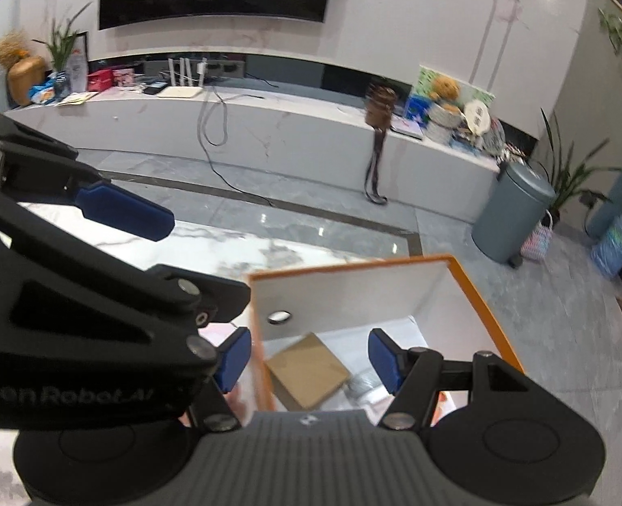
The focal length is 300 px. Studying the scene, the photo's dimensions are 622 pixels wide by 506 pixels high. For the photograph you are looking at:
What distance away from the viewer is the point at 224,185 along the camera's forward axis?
4.042 ft

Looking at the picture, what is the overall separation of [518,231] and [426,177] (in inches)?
18.13

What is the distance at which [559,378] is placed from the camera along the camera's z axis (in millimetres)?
778

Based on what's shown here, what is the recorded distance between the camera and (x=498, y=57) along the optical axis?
38.39 inches

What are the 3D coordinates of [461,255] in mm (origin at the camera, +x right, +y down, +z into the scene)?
(623, 5, 1156)

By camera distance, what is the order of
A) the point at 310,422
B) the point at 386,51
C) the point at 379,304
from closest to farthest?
the point at 310,422
the point at 379,304
the point at 386,51

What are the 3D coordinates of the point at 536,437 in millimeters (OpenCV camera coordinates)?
(46, 37, 40)

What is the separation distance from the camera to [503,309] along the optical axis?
3.214 feet

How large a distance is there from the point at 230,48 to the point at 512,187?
4.545 ft

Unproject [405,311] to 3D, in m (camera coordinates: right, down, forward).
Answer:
(0.116, 0.071, 0.356)

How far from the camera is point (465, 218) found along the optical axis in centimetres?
131.2

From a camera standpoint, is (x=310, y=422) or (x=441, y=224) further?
(x=441, y=224)

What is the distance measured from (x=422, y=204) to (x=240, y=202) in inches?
31.26

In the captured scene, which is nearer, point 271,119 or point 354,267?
point 354,267

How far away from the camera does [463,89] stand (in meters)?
1.11

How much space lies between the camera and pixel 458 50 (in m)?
1.01

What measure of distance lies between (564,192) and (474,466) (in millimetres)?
1694

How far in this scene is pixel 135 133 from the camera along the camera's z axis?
127.2 centimetres

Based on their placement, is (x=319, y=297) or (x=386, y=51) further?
(x=386, y=51)

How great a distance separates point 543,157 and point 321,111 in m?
1.19

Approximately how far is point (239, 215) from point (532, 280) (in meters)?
1.30

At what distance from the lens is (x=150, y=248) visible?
1.282 ft

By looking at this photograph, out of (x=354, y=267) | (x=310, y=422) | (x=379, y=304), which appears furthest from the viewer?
(x=379, y=304)
